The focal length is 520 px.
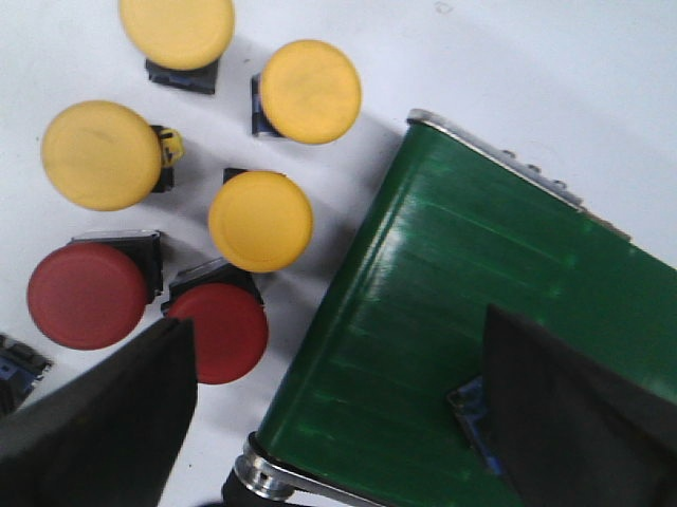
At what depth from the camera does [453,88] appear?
28.1 centimetres

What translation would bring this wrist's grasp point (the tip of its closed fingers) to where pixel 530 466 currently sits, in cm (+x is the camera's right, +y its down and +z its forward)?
(3.6, 1.1, -1.7)

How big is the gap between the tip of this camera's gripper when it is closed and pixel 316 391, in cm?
10.0

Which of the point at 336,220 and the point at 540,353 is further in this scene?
the point at 336,220

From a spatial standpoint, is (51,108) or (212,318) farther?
(51,108)

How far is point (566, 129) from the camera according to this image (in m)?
0.299

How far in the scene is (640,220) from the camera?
0.318m

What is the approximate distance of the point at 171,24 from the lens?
179 millimetres

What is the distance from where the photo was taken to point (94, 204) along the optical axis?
18.1 cm

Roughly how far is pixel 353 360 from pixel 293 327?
2.72 inches

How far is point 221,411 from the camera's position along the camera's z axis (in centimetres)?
27.5

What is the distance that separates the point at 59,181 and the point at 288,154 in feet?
0.373

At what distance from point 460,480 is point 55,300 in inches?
7.12

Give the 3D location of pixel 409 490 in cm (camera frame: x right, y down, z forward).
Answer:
(3.0, 11.1, 22.6)

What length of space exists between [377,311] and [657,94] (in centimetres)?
22.8

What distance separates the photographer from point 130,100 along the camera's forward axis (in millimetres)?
248

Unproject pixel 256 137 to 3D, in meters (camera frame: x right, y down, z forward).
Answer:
(-0.041, -0.047, 0.259)

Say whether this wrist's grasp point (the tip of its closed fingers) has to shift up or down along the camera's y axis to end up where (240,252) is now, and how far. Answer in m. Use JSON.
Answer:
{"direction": "up", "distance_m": 0.025}

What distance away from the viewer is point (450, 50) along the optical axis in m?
0.279

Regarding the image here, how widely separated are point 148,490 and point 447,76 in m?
0.245

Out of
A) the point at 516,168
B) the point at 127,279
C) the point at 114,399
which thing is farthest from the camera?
the point at 516,168

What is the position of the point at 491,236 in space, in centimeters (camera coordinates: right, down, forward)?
(6.4, 0.2, 22.0)

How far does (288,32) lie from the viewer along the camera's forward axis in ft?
0.848

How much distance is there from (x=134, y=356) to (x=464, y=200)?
0.155m

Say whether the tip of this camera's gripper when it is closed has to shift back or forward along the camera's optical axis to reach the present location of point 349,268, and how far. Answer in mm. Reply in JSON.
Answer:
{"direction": "forward", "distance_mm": 98}

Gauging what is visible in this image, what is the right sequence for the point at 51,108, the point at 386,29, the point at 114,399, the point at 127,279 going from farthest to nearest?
the point at 386,29 > the point at 51,108 > the point at 127,279 > the point at 114,399

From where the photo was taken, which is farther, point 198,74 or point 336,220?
point 336,220
